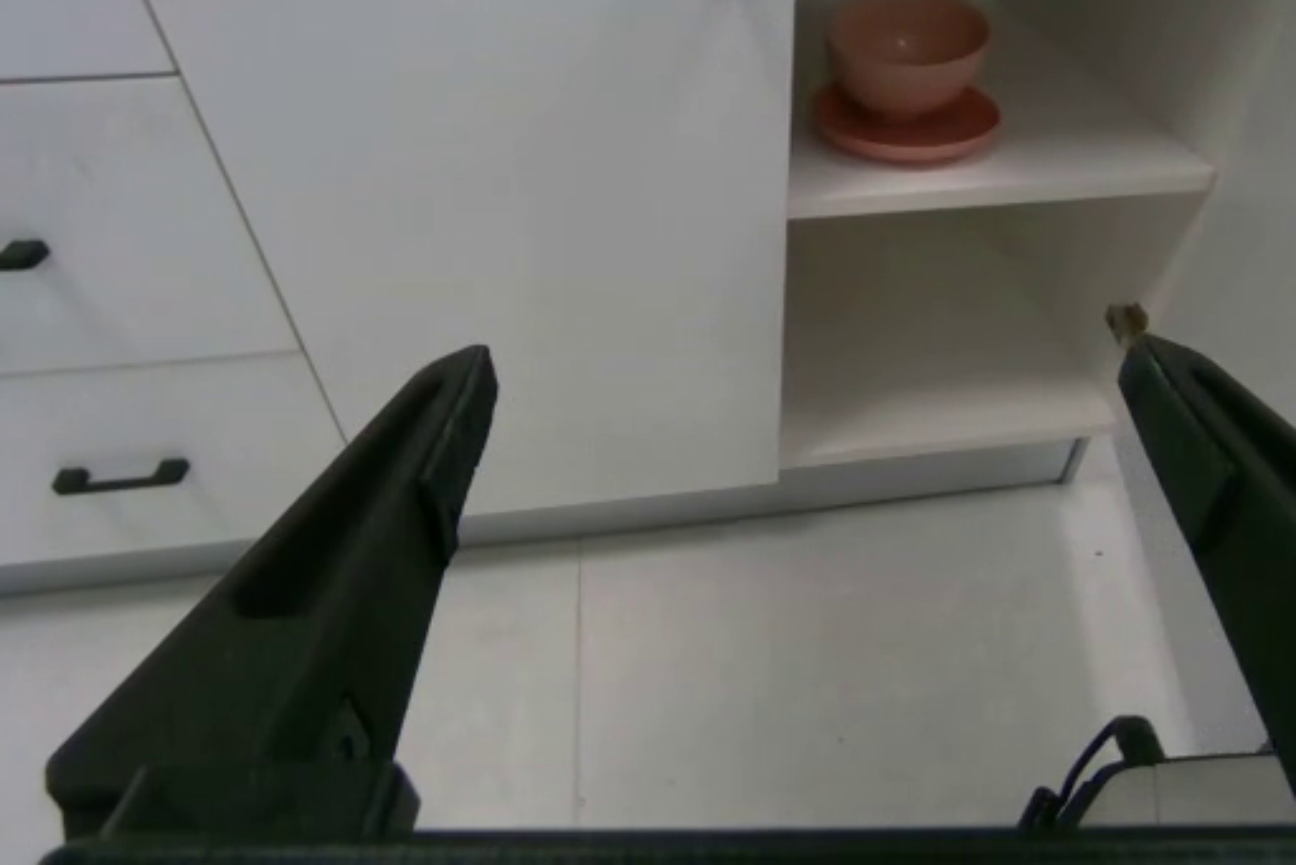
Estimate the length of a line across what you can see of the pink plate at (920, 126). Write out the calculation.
Actual size ≈ 15.9 cm
Endpoints: (814, 122), (997, 129)
Size in the image = √((997 − 814)² + (129 − 122)²) = 183 px
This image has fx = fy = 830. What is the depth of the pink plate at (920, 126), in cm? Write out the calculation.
Distance from the camera = focal length × actual size ÷ size in the image = 830 × 15.9 ÷ 183 = 72.1 cm
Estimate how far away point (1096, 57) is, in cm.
83.2
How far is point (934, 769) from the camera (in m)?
0.735
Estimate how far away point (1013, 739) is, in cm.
75.4
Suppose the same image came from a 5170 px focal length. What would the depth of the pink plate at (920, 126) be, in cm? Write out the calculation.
Distance from the camera = focal length × actual size ÷ size in the image = 5170 × 15.9 ÷ 183 = 449.2 cm
